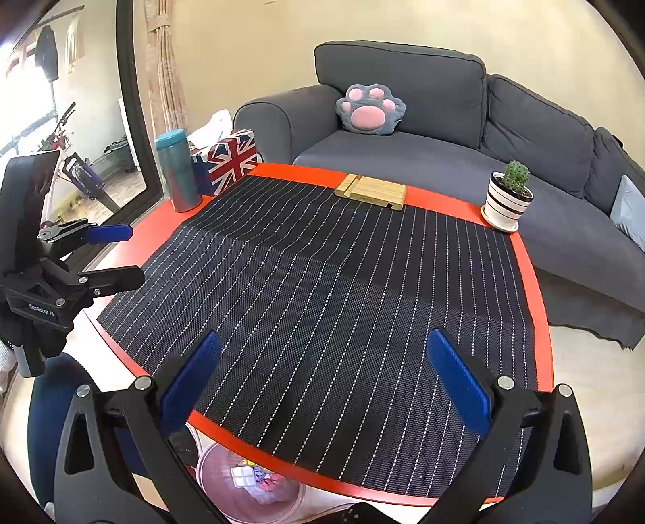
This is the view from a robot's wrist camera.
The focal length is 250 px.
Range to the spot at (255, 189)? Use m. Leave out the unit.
0.484
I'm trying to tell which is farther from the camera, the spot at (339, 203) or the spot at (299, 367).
spot at (339, 203)
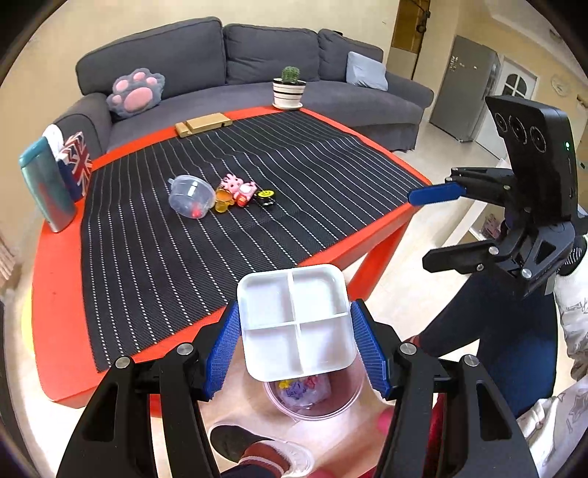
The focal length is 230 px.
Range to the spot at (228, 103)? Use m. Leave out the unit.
0.697
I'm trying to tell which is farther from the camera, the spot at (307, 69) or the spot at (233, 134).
spot at (307, 69)
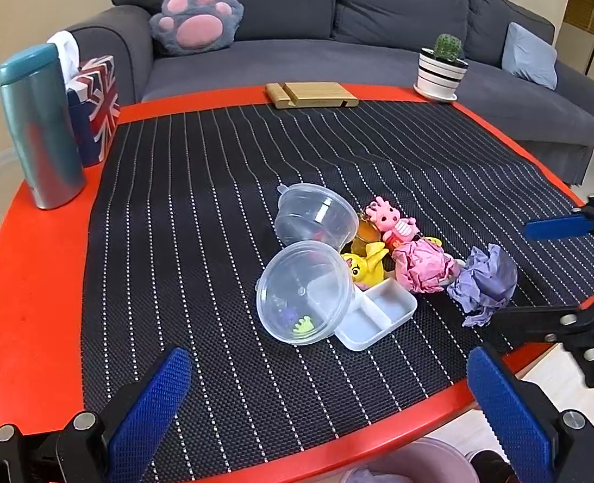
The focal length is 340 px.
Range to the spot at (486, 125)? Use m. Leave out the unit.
0.510
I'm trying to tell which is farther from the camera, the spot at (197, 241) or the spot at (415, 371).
spot at (197, 241)
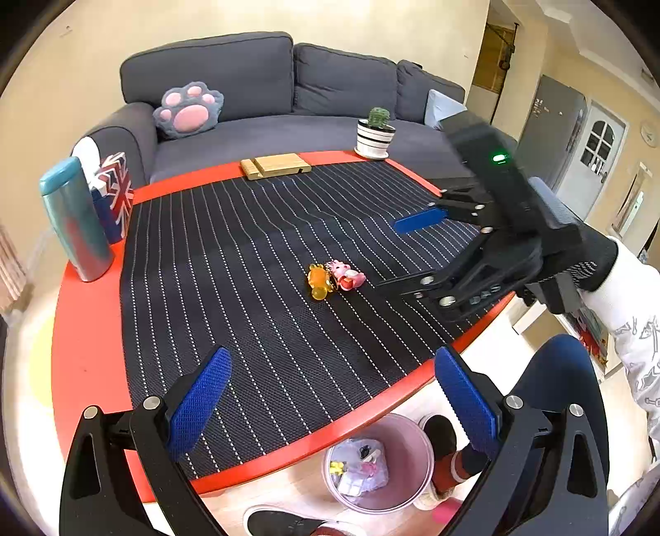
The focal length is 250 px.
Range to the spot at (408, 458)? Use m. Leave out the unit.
0.435
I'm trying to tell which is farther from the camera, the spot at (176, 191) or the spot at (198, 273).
spot at (176, 191)
